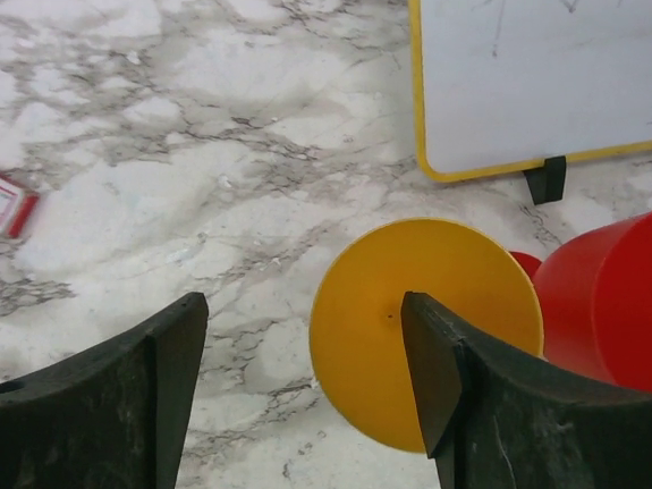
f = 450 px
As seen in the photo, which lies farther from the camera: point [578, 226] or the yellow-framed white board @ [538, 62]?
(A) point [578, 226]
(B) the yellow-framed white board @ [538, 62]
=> A
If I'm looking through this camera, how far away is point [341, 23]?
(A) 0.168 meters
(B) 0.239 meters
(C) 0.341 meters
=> C
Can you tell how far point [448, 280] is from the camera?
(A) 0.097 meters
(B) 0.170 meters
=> B
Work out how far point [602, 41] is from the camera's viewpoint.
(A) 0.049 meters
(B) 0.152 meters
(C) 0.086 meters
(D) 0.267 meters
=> D
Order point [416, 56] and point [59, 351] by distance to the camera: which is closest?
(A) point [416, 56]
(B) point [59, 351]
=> A
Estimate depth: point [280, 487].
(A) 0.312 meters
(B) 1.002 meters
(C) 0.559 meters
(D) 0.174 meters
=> A
